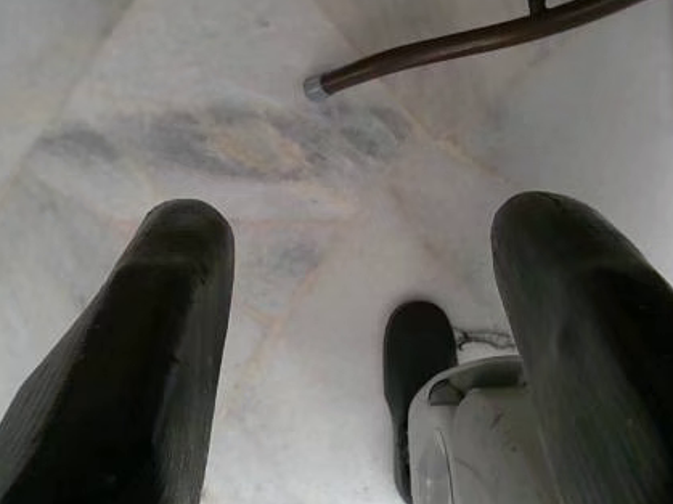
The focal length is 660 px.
Could you estimate how far the point at <386, 259> is from the camera?
Options: 32.3 centimeters | 65.4 centimeters | 132.4 centimeters
Answer: 65.4 centimeters
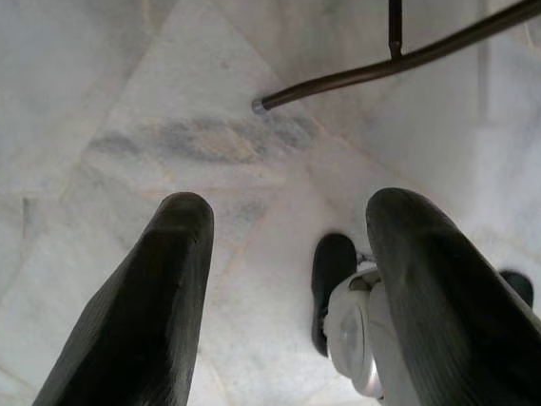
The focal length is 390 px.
Could you estimate how far the point at <174, 10> is from the camera?
Options: 65.2 centimeters | 37.2 centimeters | 114.4 centimeters
Answer: 65.2 centimeters
